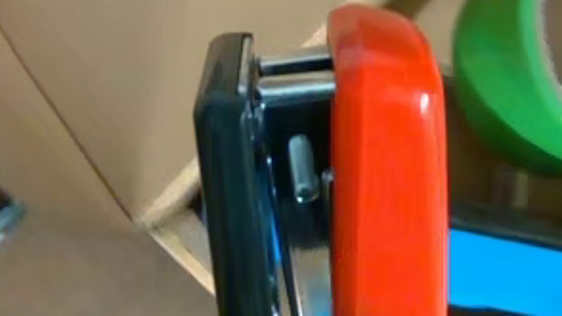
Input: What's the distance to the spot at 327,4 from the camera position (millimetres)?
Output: 157 mm
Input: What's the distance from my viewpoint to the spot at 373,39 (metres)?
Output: 0.075 m
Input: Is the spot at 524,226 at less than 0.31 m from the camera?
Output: yes
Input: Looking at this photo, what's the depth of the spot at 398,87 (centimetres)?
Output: 7.0 cm
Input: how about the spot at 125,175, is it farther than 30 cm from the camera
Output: no
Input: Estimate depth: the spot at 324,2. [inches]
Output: 6.2 in
